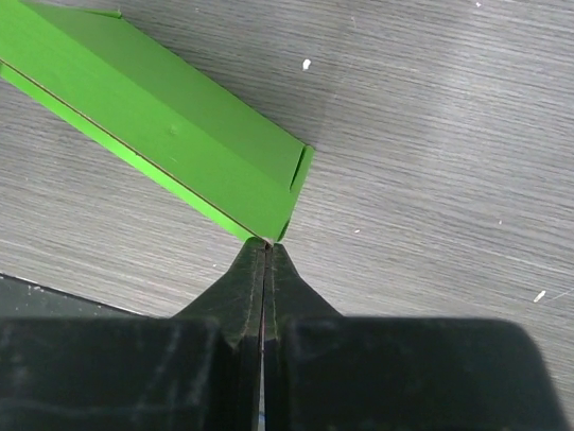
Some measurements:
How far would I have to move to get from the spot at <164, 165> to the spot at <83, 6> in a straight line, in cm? About 13.6 centimetres apart.
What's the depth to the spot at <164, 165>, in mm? About 136 millimetres.
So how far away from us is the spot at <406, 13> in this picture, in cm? Its depth is about 19.1 centimetres.
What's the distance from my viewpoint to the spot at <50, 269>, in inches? Estimated at 11.3 inches.
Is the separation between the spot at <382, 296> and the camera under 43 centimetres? Yes
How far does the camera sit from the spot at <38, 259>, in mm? That's 285 millimetres.
